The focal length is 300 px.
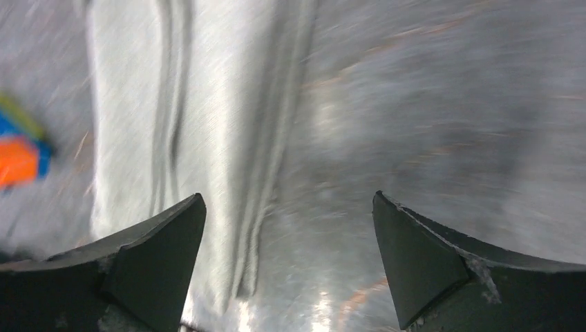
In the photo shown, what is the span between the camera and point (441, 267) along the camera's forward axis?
82 mm

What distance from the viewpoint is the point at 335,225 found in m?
0.181

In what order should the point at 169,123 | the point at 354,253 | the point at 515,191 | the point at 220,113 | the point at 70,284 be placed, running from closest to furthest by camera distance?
the point at 70,284
the point at 515,191
the point at 354,253
the point at 220,113
the point at 169,123

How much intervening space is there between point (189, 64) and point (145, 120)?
66mm

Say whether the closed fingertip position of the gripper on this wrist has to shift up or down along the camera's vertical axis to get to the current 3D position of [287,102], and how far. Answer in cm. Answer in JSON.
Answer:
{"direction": "up", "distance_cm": 5.5}

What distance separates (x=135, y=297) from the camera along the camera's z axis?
0.274 feet

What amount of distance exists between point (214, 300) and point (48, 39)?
0.927 ft

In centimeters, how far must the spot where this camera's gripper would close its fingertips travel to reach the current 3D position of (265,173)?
5.0

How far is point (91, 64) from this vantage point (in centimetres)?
25.4

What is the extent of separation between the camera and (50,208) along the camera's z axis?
13.79 inches

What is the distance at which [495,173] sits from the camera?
0.137m

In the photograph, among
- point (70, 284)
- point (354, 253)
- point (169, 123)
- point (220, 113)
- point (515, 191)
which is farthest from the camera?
point (169, 123)

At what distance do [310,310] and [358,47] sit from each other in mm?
169

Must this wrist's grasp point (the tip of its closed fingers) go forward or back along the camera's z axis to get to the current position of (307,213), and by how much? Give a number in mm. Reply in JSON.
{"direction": "forward", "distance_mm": 38}

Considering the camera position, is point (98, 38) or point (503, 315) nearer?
point (503, 315)

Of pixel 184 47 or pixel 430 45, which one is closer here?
pixel 430 45

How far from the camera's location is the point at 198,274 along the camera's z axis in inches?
9.88

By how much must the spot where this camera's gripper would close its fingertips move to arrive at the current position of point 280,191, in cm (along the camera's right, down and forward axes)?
(-0.5, -0.1, 4.4)

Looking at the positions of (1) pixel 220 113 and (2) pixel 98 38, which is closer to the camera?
(1) pixel 220 113

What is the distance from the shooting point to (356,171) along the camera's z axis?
167 mm

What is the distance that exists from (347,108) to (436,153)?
0.166ft

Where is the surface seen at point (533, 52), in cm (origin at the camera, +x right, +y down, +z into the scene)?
(9.9, -4.7, 12.1)

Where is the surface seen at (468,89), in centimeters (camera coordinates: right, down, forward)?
(8.0, -3.5, 13.4)

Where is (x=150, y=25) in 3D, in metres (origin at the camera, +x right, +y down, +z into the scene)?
(-0.102, -0.101, 0.213)

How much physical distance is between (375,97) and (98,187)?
0.276m

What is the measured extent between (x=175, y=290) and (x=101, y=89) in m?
0.217

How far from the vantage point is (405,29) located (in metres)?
0.141
